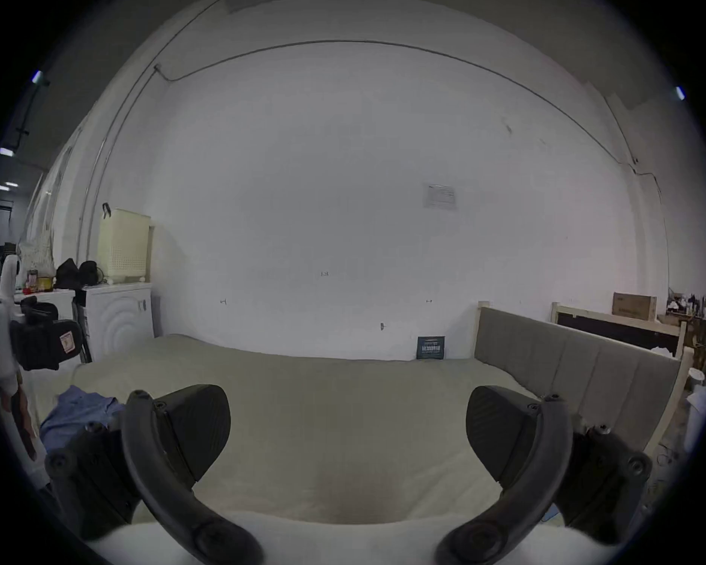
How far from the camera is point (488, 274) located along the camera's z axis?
3.846ft

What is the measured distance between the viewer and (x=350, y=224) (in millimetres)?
1162

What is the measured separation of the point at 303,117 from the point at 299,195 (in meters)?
0.609

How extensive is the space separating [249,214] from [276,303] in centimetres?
56.4

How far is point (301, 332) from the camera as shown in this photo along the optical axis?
1.163 meters

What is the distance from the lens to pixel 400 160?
1.152 metres

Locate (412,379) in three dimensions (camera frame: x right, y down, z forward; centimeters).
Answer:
(26.9, 43.7, 87.5)

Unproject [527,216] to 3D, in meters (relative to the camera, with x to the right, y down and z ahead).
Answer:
(1.249, -0.477, 1.155)

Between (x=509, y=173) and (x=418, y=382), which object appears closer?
(x=418, y=382)

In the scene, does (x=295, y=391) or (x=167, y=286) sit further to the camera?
(x=167, y=286)

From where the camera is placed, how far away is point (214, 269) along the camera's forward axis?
1157mm

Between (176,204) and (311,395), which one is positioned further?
(176,204)

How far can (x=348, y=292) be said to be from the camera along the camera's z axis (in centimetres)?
116.7

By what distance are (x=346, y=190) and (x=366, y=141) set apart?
14.50 inches

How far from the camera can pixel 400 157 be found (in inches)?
45.34

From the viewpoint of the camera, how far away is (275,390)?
711 millimetres

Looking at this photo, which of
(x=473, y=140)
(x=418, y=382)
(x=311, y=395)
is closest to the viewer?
(x=311, y=395)

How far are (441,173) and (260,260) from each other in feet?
3.976

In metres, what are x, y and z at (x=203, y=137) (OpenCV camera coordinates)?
(-1.150, -1.120, 1.125)

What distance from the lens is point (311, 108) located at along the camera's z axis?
1.138m

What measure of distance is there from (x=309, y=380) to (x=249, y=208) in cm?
102.5

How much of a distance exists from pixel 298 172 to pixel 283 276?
0.633 meters

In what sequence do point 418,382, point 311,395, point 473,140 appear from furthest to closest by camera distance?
point 473,140 → point 418,382 → point 311,395
